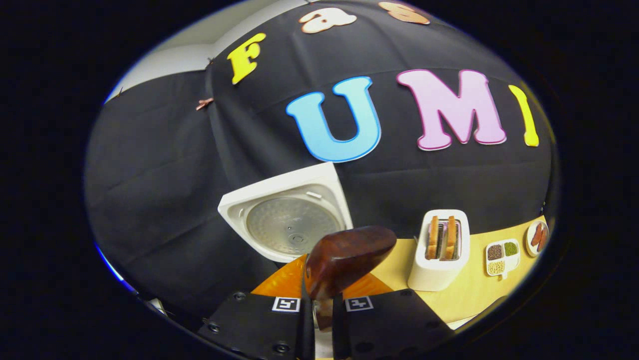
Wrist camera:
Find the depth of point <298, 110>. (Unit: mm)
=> 511
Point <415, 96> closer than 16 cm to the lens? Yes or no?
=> No
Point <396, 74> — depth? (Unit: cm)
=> 33.7
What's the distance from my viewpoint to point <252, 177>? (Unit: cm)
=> 65.6
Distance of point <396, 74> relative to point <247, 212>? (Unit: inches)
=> 22.6
